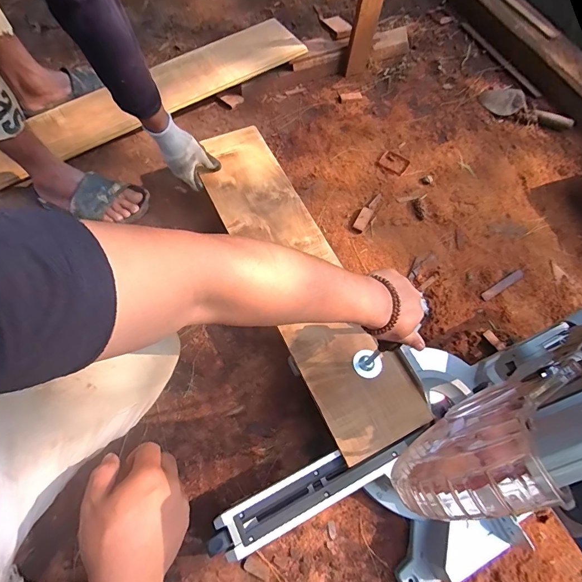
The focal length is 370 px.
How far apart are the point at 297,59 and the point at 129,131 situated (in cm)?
52.8

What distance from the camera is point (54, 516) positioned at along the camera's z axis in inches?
22.79

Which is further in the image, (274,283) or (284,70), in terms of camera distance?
(284,70)

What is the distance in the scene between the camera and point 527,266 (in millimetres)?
888

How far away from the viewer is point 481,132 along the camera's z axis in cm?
113.4

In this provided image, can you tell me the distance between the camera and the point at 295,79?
1114 millimetres

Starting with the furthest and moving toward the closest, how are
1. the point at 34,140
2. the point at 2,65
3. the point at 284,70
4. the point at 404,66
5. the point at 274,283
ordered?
the point at 404,66 → the point at 284,70 → the point at 2,65 → the point at 34,140 → the point at 274,283

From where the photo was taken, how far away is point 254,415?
0.70m

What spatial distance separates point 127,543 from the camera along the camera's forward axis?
291 mm

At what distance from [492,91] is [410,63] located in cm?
28.0

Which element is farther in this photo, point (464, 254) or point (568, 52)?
point (568, 52)

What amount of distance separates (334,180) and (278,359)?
1.650ft

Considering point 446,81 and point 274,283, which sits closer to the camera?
point 274,283

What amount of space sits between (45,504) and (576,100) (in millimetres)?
1616

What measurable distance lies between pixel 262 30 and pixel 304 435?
114.5 cm

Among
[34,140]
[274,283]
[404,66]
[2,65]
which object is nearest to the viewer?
[274,283]

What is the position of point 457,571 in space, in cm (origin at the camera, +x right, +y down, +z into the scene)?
(25.3, 42.6, 55.7)

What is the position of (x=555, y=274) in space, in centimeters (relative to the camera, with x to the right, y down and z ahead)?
(63.8, -3.9, 90.4)

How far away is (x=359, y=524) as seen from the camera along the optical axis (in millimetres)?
634

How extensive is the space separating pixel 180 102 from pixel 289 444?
2.852 ft

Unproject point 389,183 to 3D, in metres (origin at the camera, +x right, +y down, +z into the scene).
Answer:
(0.258, -0.282, 0.984)

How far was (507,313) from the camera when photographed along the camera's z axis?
33.13 inches

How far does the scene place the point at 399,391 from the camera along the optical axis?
25.54 inches
